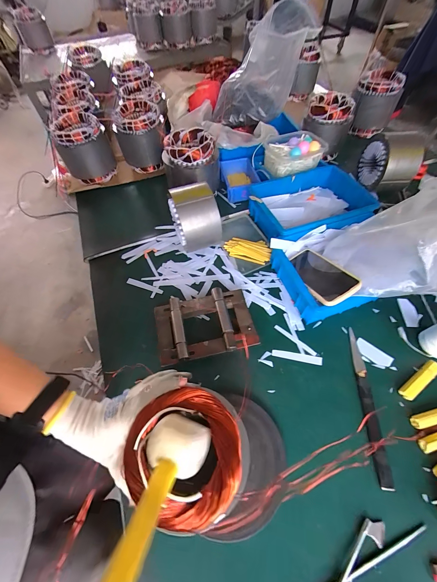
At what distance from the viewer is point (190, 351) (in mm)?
496

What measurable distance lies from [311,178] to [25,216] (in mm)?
2314

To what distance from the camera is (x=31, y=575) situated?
0.264 meters

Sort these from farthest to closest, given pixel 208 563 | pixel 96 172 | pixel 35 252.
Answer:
pixel 35 252, pixel 96 172, pixel 208 563

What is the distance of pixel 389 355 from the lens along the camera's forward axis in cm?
50.0

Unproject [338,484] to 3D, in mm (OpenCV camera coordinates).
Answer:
(193, 311, 399)

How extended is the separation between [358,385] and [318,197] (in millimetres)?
499

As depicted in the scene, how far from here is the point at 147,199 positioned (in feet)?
2.663

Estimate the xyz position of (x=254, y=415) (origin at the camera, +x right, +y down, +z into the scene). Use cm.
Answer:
(6.4, 22.1, 44.0)

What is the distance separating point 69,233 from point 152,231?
155.8cm

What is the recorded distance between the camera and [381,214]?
0.505 metres

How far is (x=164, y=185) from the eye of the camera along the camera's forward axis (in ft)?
2.704

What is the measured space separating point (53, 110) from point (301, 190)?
2.715ft

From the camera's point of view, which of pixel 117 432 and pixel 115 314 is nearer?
pixel 117 432

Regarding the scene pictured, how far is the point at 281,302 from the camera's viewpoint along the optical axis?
57.2 cm

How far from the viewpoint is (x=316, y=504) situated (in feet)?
1.267

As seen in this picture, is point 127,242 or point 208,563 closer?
point 208,563

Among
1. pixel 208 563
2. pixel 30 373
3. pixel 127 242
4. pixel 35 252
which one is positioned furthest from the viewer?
pixel 35 252

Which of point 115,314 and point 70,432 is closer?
point 70,432

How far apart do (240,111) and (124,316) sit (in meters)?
0.700

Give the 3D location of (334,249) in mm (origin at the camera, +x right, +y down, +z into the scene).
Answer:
(262, -94, 562)

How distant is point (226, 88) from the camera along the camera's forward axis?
2.631 feet

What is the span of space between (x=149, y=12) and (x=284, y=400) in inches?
80.60
